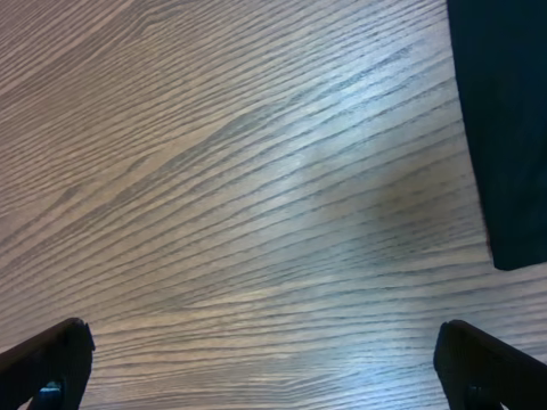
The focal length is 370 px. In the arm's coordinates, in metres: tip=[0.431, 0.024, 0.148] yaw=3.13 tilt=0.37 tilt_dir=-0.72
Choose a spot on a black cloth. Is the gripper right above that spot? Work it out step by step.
Black cloth: pixel (544, 50)
Spot straight below the gripper: (331, 212)
Offset right in the image ≈ 0.106 m
Offset up in the image ≈ 0.094 m
Image right, in the arm's axes = (cos(yaw), sin(yaw)) = (cos(3.13), sin(3.13)) = (-1.000, 0.012)
Image up, in the arm's axes = (-sin(yaw), cos(yaw)) = (-0.012, -1.000)
Move = offset right * image right + offset up * image up = 0.106 * (-1.000, 0.012) + 0.094 * (-0.012, -1.000) = (-0.107, -0.093) m
Goal = tip + move = (0.431, 0.024) + (-0.107, -0.093) = (0.324, -0.069) m
Distance to move = sqrt((-0.107)^2 + (-0.093)^2) = 0.142 m
Lined up (within 0.02 m)? 0.142 >= 0.02, so no
